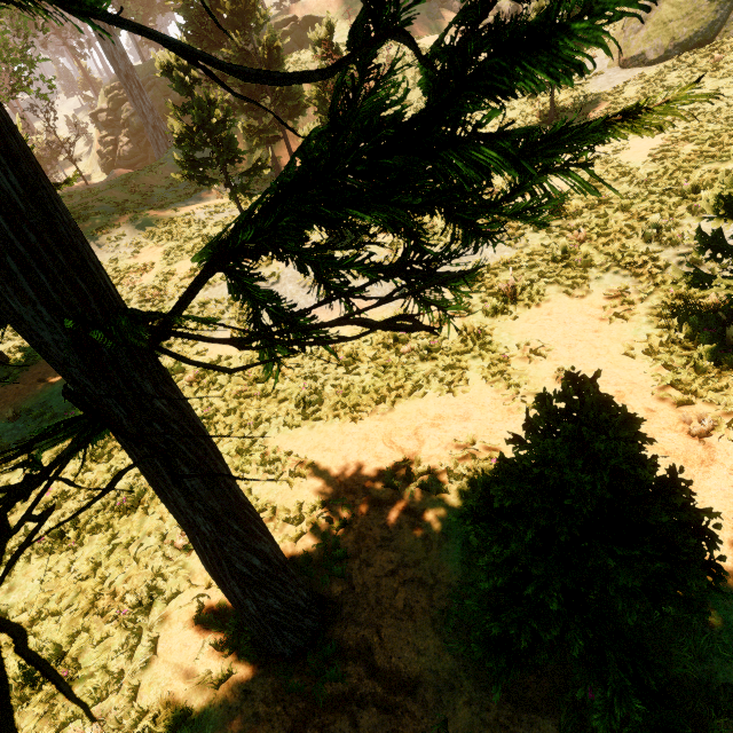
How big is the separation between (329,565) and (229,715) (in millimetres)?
1890

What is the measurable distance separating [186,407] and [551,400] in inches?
99.8

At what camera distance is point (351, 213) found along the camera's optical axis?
6.79 feet

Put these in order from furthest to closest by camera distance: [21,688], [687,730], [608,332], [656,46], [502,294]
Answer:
[656,46]
[502,294]
[608,332]
[21,688]
[687,730]

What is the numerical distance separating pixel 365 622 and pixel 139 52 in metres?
57.1

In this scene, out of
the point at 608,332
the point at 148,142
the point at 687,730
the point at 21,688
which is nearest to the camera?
the point at 687,730

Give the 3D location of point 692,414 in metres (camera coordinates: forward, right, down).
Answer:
(5.83, 5.19, 0.76)

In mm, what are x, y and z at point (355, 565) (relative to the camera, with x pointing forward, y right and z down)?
(5348, -159, 2899)

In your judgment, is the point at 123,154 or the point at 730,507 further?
the point at 123,154

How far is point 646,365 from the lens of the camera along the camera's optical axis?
272 inches

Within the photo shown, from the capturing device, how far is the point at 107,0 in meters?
1.39

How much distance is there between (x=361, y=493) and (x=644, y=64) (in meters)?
23.3

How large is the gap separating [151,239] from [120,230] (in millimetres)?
2084

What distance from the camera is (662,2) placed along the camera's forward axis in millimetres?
16312

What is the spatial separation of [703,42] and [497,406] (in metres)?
20.4

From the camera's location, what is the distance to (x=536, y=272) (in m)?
10.2

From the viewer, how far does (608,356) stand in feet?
24.2

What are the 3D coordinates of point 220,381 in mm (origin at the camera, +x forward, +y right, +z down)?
(9977, -3975, 421)

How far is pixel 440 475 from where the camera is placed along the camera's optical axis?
6254mm

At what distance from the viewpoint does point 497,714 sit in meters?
3.80

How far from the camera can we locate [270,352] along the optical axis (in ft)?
7.32

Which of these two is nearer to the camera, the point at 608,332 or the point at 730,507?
the point at 730,507

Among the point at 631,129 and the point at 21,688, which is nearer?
the point at 631,129
